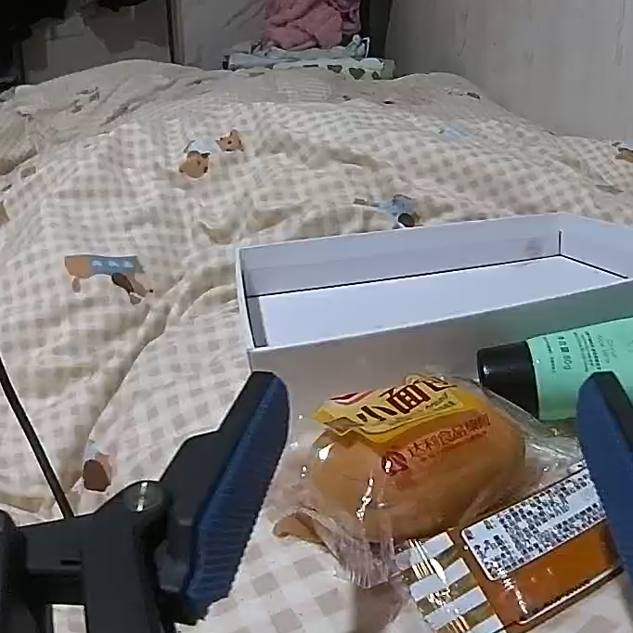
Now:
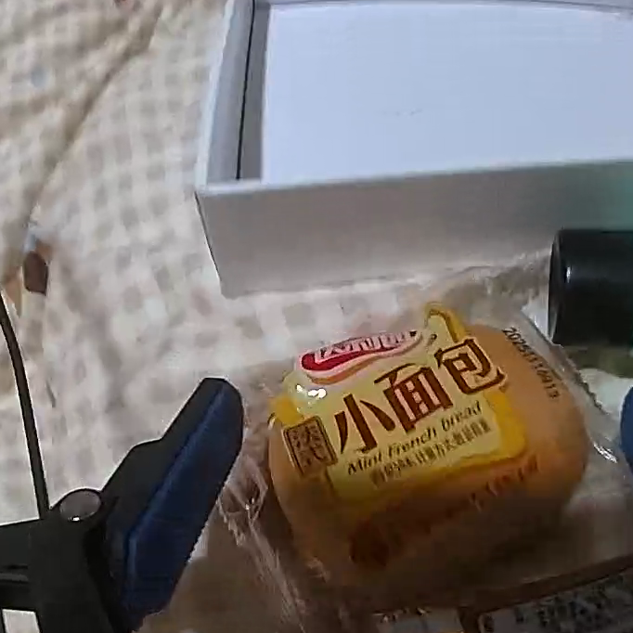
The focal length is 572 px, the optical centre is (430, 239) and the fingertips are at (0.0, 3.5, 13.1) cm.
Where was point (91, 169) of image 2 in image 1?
[140, 399]
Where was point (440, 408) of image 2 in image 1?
[424, 401]
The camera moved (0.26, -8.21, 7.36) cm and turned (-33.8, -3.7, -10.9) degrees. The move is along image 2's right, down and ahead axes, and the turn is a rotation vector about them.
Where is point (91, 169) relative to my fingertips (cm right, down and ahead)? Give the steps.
In image 1: (140, 399)
Lens distortion: too large to triangulate
Depth by eye ≈ 21.1 cm
Right of the camera ≈ -14.4 cm
Down from the camera ≈ -3.0 cm
Offset = (right, down, depth) − fingertips = (-14.4, -3.0, 21.1) − (0.0, 3.5, 13.1) = (-14.4, -6.5, 8.0) cm
Would the fingertips close on that exact spot? no
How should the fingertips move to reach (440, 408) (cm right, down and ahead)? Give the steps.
In image 1: (424, 401)
Lens distortion: small
With the camera's turn undone = (424, 401) rotated by (33.8, 3.7, 10.9) degrees = (464, 55)
Shift in y = 55 − 408 = -353 px
Pixels from centre = 55 − 239 = -184 px
Depth = (focal length × move down − pixels from centre × move ahead) / shift = (572 × (-8.21) − (-184) × 7.36) / (-353) = (-4696.12 − (-1354.24)) / (-353) = -3341.88 / (-353) = 9.5 cm
Right of the camera = (x − centre x) × depth / focal length = (440 − 430) × 9.5 / 572 = 0.2 cm
Down from the camera = (y − centre y) × depth / focal length = (408 − 239) × 9.5 / 572 = 2.8 cm
Offset = (right, down, depth) − fingertips = (0.2, 2.8, 9.5) − (0.0, 3.5, 13.1) = (0.2, -0.7, -3.6) cm
Would the fingertips close on that exact spot? maybe
